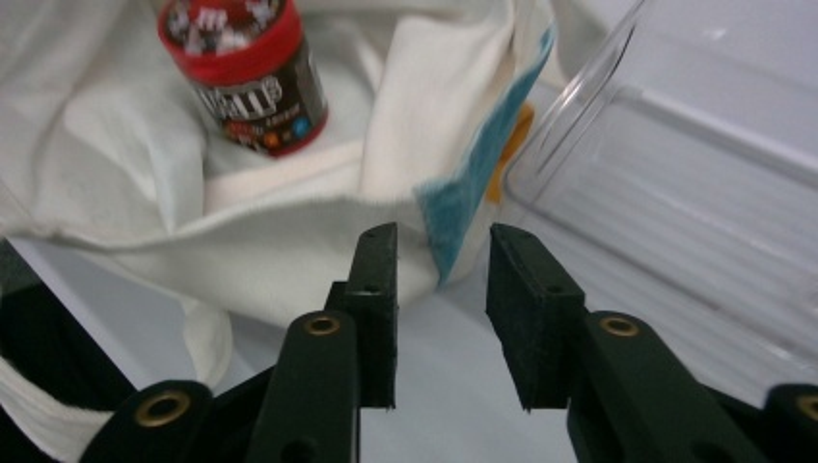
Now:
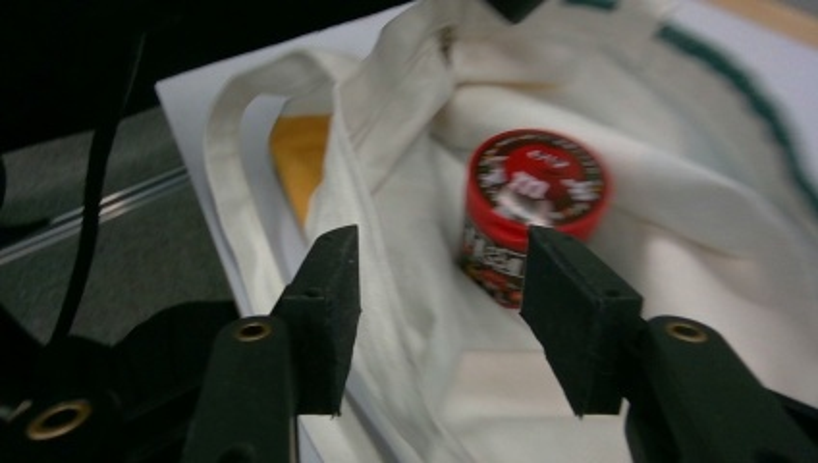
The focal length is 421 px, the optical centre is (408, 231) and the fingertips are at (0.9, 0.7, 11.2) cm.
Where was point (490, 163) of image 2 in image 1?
[177, 7]
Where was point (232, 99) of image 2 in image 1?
out of view
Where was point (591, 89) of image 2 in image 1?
out of view
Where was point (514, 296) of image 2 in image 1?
[267, 141]
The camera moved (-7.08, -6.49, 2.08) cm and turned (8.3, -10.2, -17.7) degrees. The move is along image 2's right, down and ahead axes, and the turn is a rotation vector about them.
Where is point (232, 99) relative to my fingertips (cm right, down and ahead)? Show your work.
Same point in image 1: out of view, so can't triangulate
Depth: about 27.0 cm
Right of the camera = (x - centre x) * depth / focal length = (232 - 408) * 27.0 / 421 = -11.3 cm
Down from the camera = (y - centre y) * depth / focal length = (99 - 231) * 27.0 / 421 = -8.5 cm
From the fingertips = (right, down, depth) - fingertips = (-11.3, -8.5, 27.0) - (0.9, 0.7, 11.2) = (-12.2, -9.2, 15.8) cm
Between the fingers? no
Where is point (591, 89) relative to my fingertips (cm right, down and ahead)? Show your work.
Same point in image 1: out of view, so can't triangulate
Depth: about 27.3 cm
Right of the camera: about 12.0 cm
Down from the camera: about -9.3 cm
From the fingertips = (right, down, depth) - fingertips = (12.0, -9.3, 27.3) - (0.9, 0.7, 11.2) = (11.1, -10.0, 16.1) cm
Between the fingers? no
